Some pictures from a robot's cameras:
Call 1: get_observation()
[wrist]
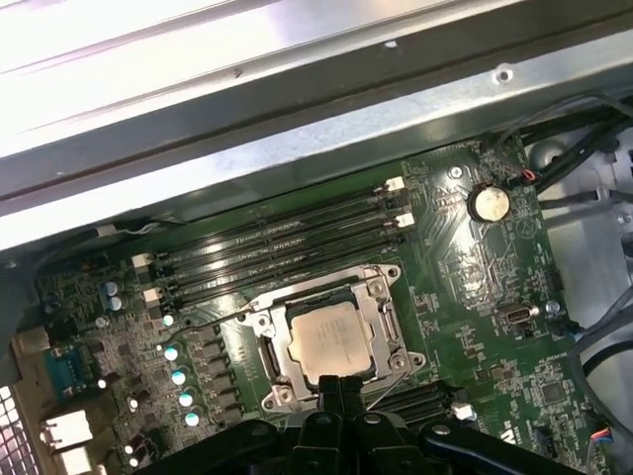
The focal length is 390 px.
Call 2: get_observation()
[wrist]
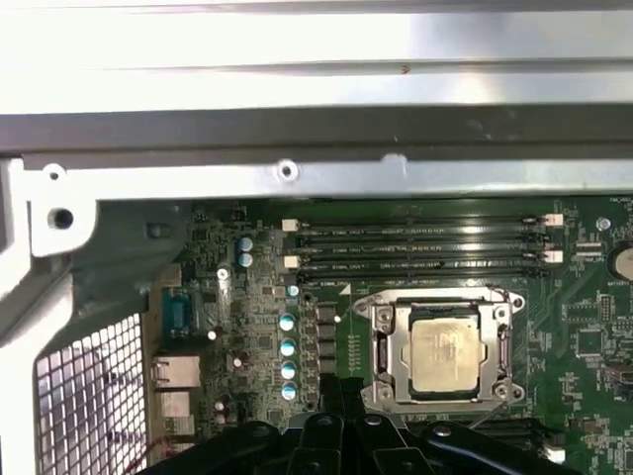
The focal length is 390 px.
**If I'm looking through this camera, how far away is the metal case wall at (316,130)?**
82 millimeters

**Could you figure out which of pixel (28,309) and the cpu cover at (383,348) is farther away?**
the cpu cover at (383,348)

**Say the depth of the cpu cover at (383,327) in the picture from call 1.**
230 millimeters

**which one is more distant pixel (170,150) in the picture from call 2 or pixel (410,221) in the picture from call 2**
pixel (410,221) in the picture from call 2

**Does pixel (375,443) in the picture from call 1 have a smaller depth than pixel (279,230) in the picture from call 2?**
yes

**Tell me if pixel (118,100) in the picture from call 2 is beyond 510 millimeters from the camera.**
no

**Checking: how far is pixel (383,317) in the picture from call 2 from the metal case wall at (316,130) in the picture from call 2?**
166 millimeters

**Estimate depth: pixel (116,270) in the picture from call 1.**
234 millimeters

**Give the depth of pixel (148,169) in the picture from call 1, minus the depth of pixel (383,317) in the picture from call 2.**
-145 millimeters

